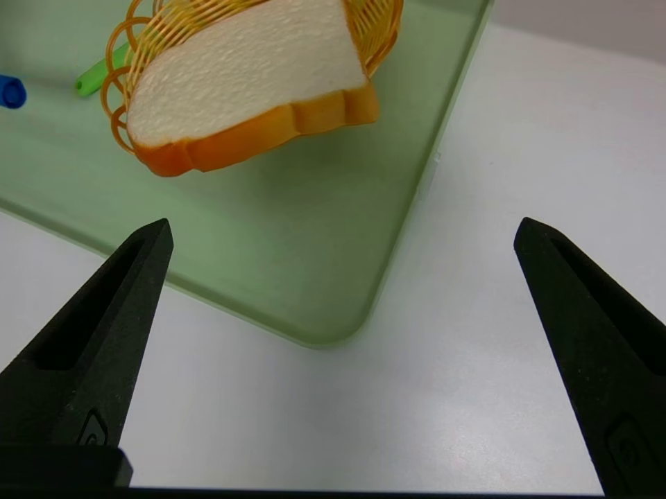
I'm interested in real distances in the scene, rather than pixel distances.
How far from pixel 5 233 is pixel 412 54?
32.2cm

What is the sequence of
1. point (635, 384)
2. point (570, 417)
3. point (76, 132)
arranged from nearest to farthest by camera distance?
point (635, 384), point (570, 417), point (76, 132)

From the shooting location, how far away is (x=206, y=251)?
0.978 feet

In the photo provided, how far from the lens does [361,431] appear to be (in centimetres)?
27.5

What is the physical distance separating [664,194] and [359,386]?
203mm

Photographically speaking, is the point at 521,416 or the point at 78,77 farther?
the point at 78,77

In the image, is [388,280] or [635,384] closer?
[635,384]

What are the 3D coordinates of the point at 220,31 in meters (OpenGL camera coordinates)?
(-0.065, 0.126, -0.256)

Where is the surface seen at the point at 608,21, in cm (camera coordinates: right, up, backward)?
(15.9, 13.2, -27.0)

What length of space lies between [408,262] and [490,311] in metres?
0.055

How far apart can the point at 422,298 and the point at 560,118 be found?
0.434 ft

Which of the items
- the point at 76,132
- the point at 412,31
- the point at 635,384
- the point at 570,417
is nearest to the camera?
the point at 635,384

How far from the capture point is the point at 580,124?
0.881 feet

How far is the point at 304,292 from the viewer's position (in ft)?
0.938

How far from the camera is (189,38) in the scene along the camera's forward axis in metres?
0.266

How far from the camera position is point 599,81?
26.9cm

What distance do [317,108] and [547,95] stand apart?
150mm

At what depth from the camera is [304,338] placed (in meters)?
0.284

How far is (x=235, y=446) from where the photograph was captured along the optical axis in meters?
0.287

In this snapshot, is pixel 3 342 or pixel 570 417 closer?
pixel 570 417

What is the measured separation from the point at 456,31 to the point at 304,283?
0.599 ft

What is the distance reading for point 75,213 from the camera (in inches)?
12.45

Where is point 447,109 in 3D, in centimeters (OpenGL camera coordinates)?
(7.0, 8.6, -28.0)
